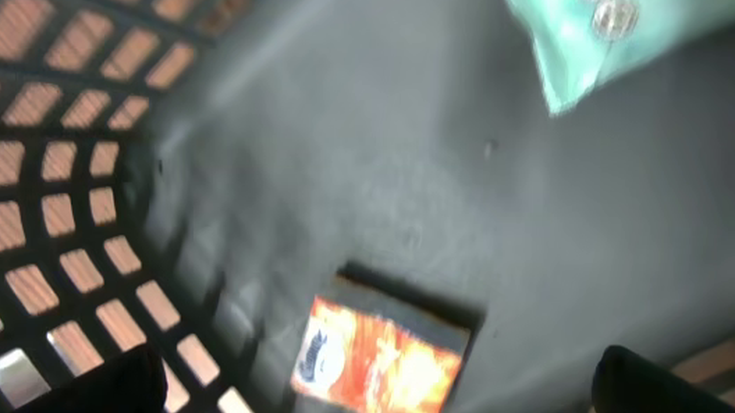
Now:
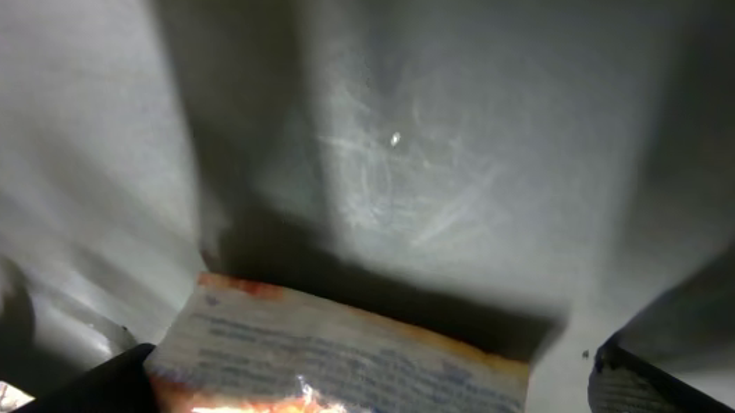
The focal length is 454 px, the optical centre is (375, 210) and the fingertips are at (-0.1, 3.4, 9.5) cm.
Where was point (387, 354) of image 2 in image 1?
[411, 313]
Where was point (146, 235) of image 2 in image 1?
[302, 266]
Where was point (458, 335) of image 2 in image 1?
[440, 315]
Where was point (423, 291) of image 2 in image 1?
[426, 296]
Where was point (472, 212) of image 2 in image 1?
[449, 255]
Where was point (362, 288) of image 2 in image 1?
[402, 292]
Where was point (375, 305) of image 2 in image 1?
[406, 299]
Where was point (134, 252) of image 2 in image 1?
[295, 274]
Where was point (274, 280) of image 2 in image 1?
[364, 282]
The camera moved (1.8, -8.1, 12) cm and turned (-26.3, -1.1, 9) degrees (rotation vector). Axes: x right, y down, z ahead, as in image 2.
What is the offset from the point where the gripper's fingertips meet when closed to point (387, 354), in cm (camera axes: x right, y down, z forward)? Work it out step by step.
Match in image 1: (411, 313)
Lens distortion: small
Corrected for the turn = (411, 313) rotated by (26.3, 1.1, -9) degrees = (419, 94)
Shift in y = 94 - 354 = -260 px
Pixels from centre = 94 - 210 = -116 px
Depth = (focal length * move down - pixels from centre * move ahead) / shift = (454 * (-8.1) - (-116) * 12) / (-260) = (-3677.4 - (-1392)) / (-260) = -2285.4 / (-260) = 8.8 cm
Right of the camera = (x - centre x) * depth / focal length = (387 - 375) * 8.8 / 454 = 0.2 cm
Down from the camera = (y - centre y) * depth / focal length = (354 - 210) * 8.8 / 454 = 2.8 cm
Offset = (right, down, depth) - fingertips = (0.2, 2.8, 8.8) - (-0.1, 3.4, 9.5) = (0.3, -0.6, -0.7) cm
Would closing now pinch that exact spot? yes
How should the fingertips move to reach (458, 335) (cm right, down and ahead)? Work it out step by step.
Match in image 1: (440, 315)
Lens distortion: small
Corrected for the turn = (440, 315) rotated by (26.3, 1.1, -9) degrees = (449, 91)
Shift in y = 91 - 335 = -244 px
Pixels from centre = 91 - 210 = -119 px
Depth = (focal length * move down - pixels from centre * move ahead) / shift = (454 * (-8.1) - (-119) * 12) / (-244) = (-3677.4 - (-1428)) / (-244) = -2249.4 / (-244) = 9.2 cm
Right of the camera = (x - centre x) * depth / focal length = (458 - 375) * 9.2 / 454 = 1.7 cm
Down from the camera = (y - centre y) * depth / focal length = (335 - 210) * 9.2 / 454 = 2.5 cm
Offset = (right, down, depth) - fingertips = (1.7, 2.5, 9.2) - (-0.1, 3.4, 9.5) = (1.8, -0.9, -0.3) cm
Would closing now pinch that exact spot? yes
